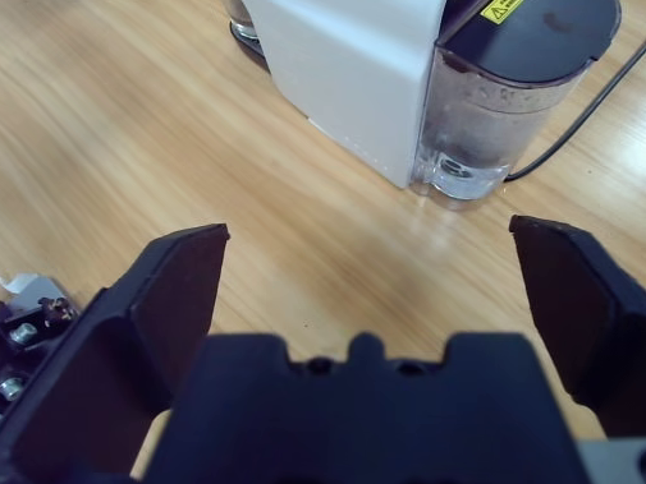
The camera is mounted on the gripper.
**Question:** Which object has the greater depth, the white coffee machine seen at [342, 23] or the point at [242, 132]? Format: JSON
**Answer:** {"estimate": "point at [242, 132]"}

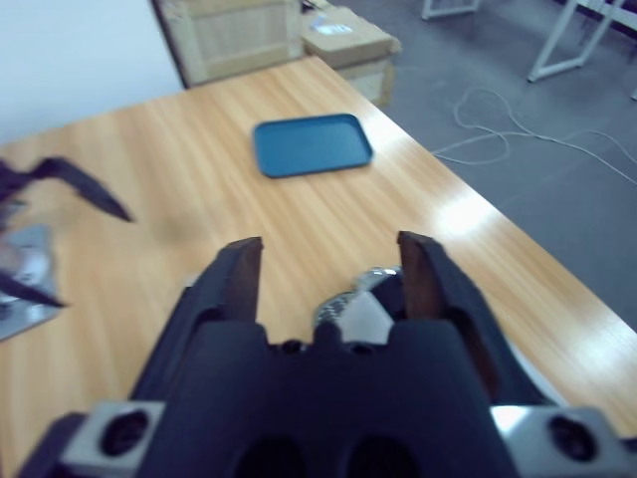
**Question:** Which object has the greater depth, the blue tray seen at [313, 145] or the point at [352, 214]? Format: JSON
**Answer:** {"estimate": "blue tray seen at [313, 145]"}

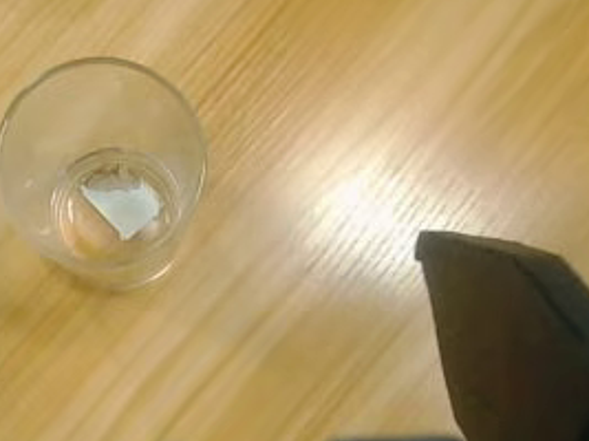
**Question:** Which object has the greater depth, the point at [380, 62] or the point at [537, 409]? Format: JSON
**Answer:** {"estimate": "point at [380, 62]"}

